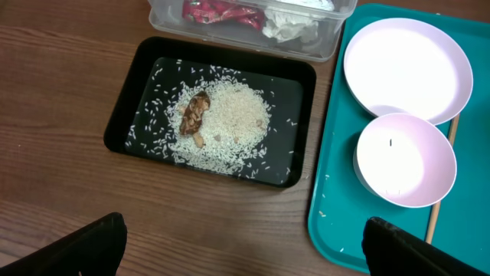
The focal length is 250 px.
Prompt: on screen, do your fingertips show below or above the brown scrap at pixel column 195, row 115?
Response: Below

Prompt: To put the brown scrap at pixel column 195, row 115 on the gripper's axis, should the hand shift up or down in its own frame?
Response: Down

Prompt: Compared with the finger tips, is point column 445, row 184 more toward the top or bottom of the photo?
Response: Top

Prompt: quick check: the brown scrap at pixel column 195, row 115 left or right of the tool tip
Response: Left

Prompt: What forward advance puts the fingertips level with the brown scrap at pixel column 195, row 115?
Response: 269 mm

